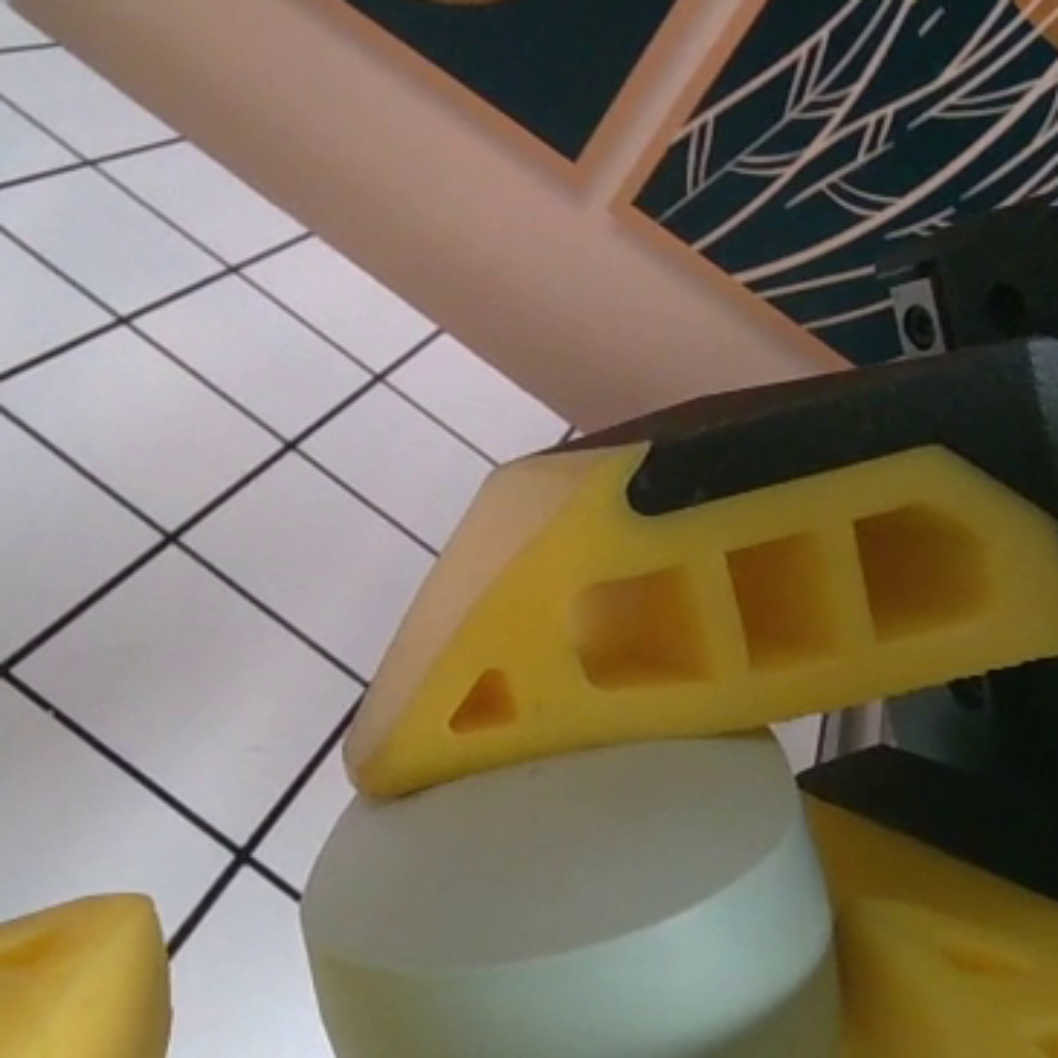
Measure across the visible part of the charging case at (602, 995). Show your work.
Actual size ≈ 3.7 cm
Edge pixels: (330, 1048), (834, 951)
Apparent size = sqrt((834 - 330)^2 + (1048 - 951)^2) = 513 px
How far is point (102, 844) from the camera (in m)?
0.349
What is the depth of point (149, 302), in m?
0.562
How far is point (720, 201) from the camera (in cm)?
67.9
